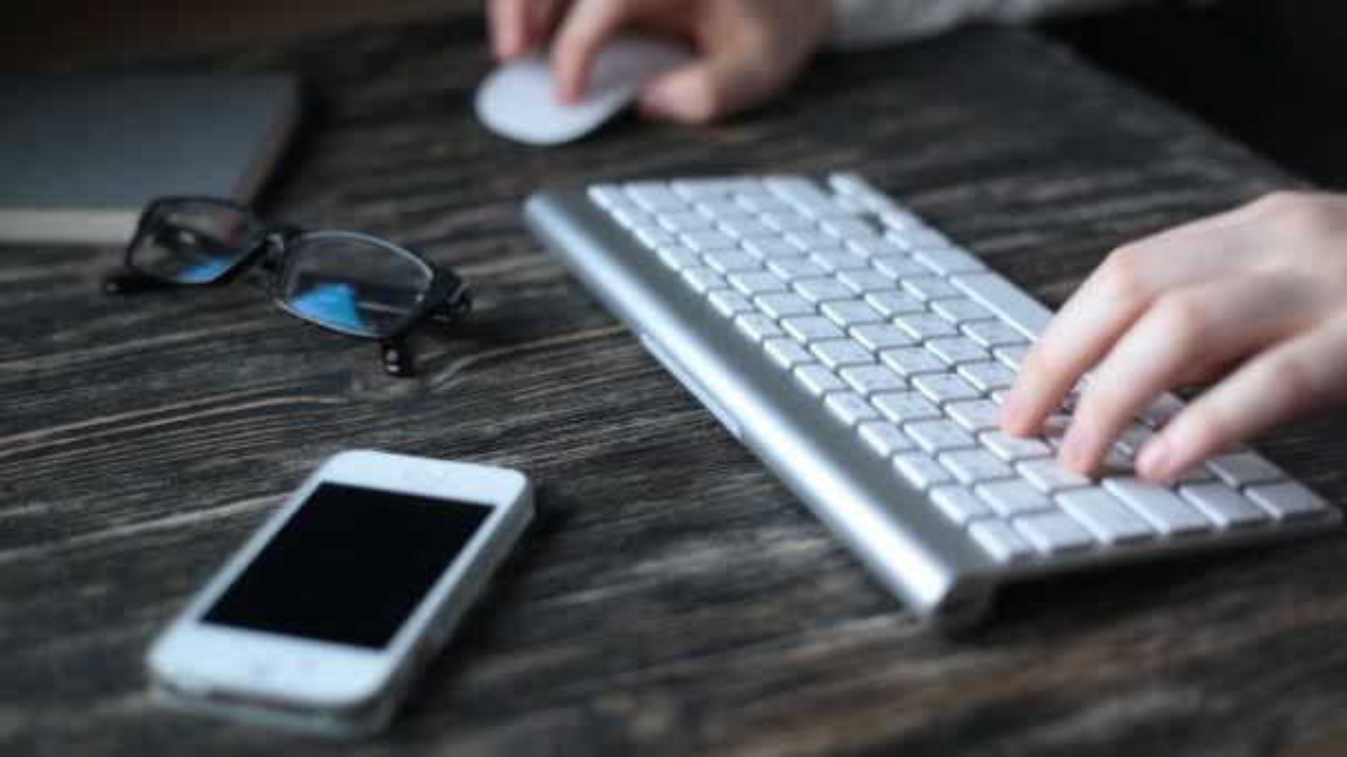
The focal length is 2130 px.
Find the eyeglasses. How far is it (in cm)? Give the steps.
Pixel: (295, 268)
Endpoints: (136, 233), (468, 308)
Apparent size = sqrt((468 - 136)^2 + (308 - 233)^2) = 340 px
True size ≈ 11.5 cm
Distance = focal length * true size / apparent size = 2130 * 11.5 / 340 = 72.0 cm
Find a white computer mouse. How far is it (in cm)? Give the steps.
Pixel: (554, 120)
Endpoints: (479, 118), (690, 54)
Apparent size = sqrt((690 - 479)^2 + (118 - 54)^2) = 220 px
True size ≈ 8.9 cm
Distance = focal length * true size / apparent size = 2130 * 8.9 / 220 = 86.2 cm
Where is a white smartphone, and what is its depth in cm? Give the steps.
Pixel: (342, 594)
Endpoints: (173, 704), (519, 474)
Apparent size = sqrt((519 - 173)^2 + (704 - 474)^2) = 415 px
True size ≈ 10.8 cm
Distance = focal length * true size / apparent size = 2130 * 10.8 / 415 = 55.4 cm
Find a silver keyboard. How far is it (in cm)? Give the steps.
Pixel: (887, 381)
Endpoints: (535, 195), (1325, 527)
Apparent size = sqrt((1325 - 535)^2 + (527 - 195)^2) = 857 px
True size ≈ 25.3 cm
Distance = focal length * true size / apparent size = 2130 * 25.3 / 857 = 62.9 cm
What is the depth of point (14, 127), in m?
0.790
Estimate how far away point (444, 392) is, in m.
0.660
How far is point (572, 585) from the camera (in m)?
0.578
